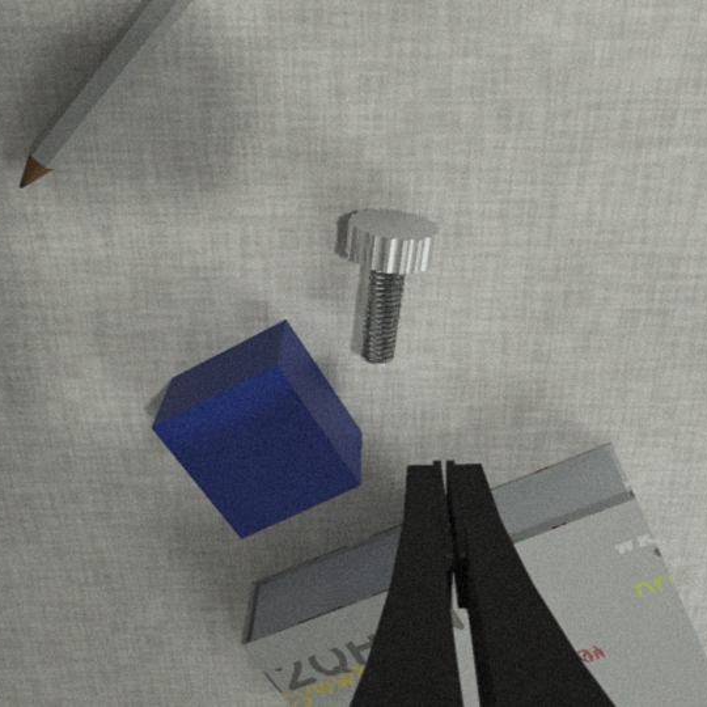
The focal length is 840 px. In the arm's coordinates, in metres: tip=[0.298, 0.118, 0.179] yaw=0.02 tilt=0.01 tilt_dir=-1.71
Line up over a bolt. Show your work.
Bolt: at (389, 258)
Going straight down, the gripper lands at: (413, 249)
Error right in the picture ≈ -0.007 m
Error up in the picture ≈ 0.006 m
Picture right, in the arm's axes = (cos(yaw), sin(yaw)) = (cos(0.02), sin(0.02)) = (1.000, 0.020)
Picture up, in the arm's axes = (-sin(yaw), cos(yaw)) = (-0.020, 1.000)
Move = error right · picture right + error up · picture up = -0.007 · (1.000, 0.020) + 0.006 · (-0.020, 1.000) = (-0.007, 0.006) m
Goal = tip + move = (0.298, 0.118) + (-0.007, 0.006) = (0.291, 0.124) m
Distance to move = √((-0.007)² + 0.006²) = 0.009 m
Lined up to begin with (within 0.02 m)? 0.009 < 0.02, so yes
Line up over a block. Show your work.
Block: at (261, 431)
Going straight down, the gripper lands at: (413, 249)
Error right in the picture ≈ -0.044 m
Error up in the picture ≈ -0.042 m
Picture right, in the arm's axes = (cos(yaw), sin(yaw)) = (cos(0.02), sin(0.02)) = (1.000, 0.020)
Picture up, in the arm's axes = (-sin(yaw), cos(yaw)) = (-0.020, 1.000)
Move = error right · picture right + error up · picture up = -0.044 · (1.000, 0.020) + (-0.042) · (-0.020, 1.000) = (-0.043, -0.043) m
Goal = tip + move = (0.298, 0.118) + (-0.043, -0.043) = (0.255, 0.075) m
Distance to move = √((-0.043)² + (-0.043)²) = 0.061 m
Lined up to begin with (within 0.02 m)? 0.061 ≥ 0.02, so no
